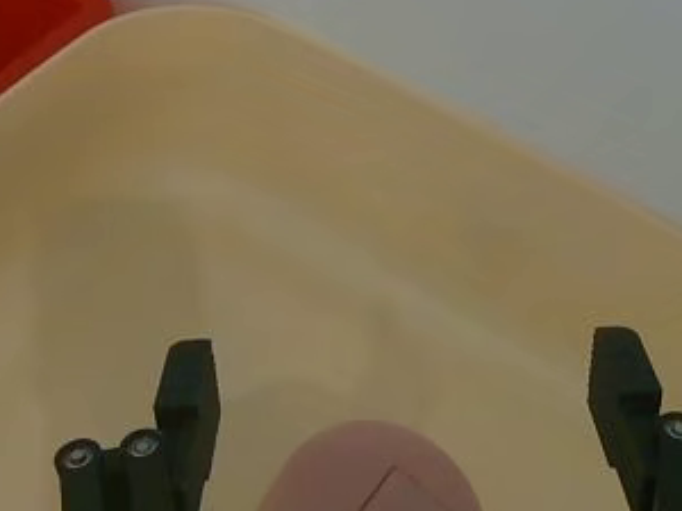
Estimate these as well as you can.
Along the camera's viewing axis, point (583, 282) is 0.30 metres out.
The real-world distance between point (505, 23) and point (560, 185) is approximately 0.05 metres.
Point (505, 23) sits 0.26 metres from the camera.
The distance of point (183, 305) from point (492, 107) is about 0.12 metres.
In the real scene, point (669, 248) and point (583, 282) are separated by 0.03 metres, point to point.
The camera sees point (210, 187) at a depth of 0.32 metres.
